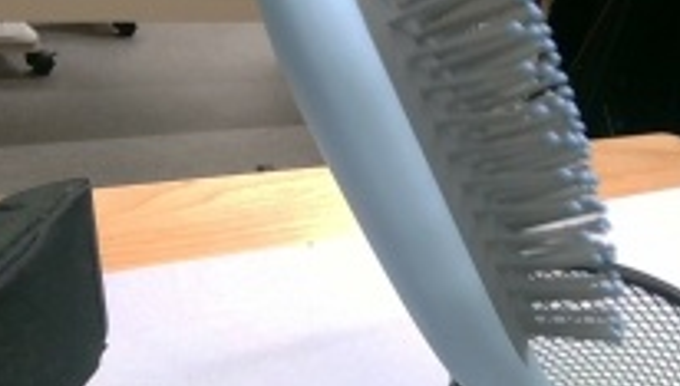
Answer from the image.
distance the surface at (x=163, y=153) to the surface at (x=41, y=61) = 43.9 cm
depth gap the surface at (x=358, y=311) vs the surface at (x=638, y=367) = 11.6 cm
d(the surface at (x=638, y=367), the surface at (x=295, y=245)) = 18.4 cm
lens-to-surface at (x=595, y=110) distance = 141.8 cm
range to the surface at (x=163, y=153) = 155.3 cm
